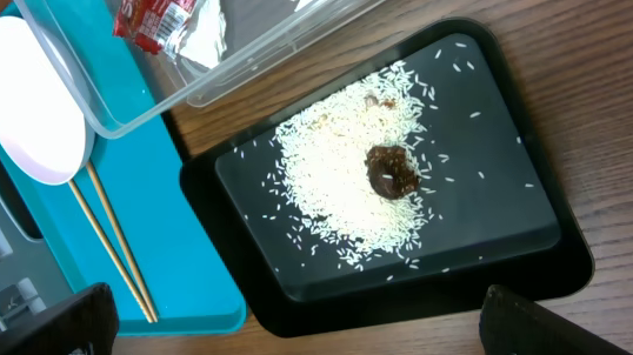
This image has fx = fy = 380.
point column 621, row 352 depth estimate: 7 centimeters
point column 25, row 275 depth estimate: 49 centimeters
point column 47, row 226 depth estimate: 51 centimeters
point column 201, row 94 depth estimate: 33 centimeters
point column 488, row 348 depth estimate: 9 centimeters
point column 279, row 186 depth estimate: 34 centimeters
